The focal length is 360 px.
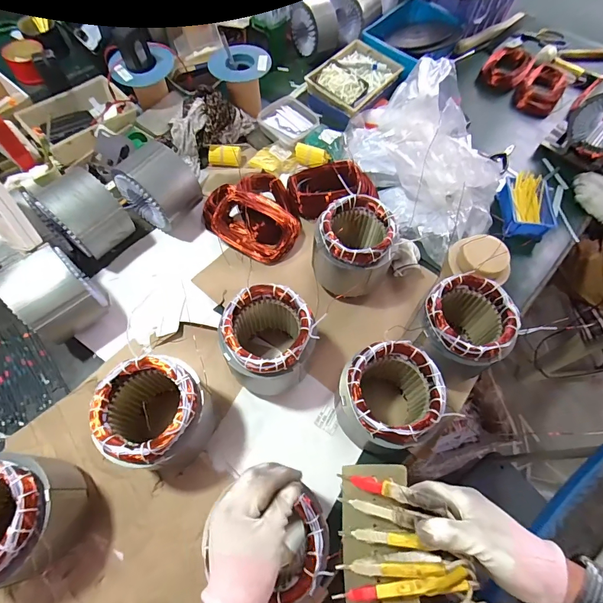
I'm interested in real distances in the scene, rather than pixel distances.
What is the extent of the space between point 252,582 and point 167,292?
0.560 metres

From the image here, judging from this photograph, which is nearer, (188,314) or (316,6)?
(188,314)

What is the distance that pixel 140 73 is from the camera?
893 mm

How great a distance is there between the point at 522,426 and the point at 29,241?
5.640 ft

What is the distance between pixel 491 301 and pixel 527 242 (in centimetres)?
36.2

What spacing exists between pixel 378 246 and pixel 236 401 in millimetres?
385

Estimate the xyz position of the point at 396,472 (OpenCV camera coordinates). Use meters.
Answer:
(0.108, 0.194, 0.408)

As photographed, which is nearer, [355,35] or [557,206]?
[557,206]

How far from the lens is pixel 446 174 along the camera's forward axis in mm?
755

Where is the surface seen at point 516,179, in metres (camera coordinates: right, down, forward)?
(0.527, -0.299, 0.878)

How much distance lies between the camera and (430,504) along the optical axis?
36.5cm

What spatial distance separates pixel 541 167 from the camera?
101.3cm

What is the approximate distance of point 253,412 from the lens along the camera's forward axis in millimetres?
651

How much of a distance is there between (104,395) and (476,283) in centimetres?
61.1

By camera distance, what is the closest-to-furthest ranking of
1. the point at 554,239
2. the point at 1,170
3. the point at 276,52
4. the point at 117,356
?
the point at 117,356 < the point at 1,170 < the point at 554,239 < the point at 276,52

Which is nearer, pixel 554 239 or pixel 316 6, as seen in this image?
pixel 554 239

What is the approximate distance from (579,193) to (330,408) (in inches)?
33.54

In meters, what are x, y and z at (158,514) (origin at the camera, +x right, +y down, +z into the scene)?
(-0.232, 0.344, 0.581)

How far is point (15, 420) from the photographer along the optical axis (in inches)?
25.32

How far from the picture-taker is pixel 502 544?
32.9 centimetres

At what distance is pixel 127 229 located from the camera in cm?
76.2

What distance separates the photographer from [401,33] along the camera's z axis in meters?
1.149

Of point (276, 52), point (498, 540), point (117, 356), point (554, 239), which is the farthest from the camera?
point (276, 52)
